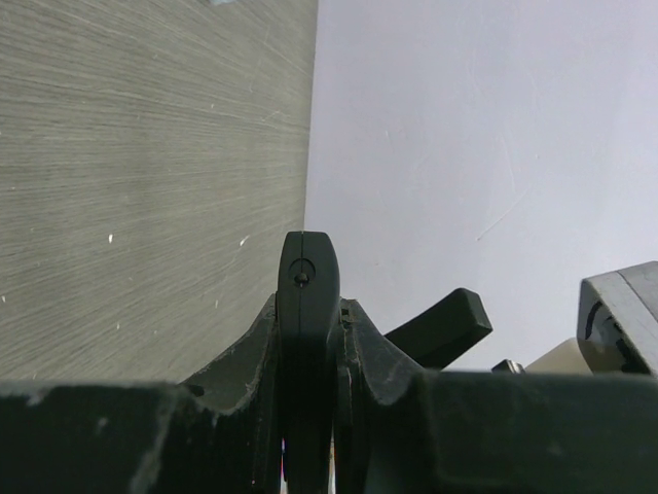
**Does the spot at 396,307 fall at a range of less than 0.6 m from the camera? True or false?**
False

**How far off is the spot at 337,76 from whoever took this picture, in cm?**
76.9 cm

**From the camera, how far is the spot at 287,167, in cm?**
65.4 cm

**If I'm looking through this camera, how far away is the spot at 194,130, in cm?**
37.6 cm

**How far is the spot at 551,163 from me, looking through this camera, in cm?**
73.6 cm

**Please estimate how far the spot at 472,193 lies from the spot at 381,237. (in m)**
0.174 m

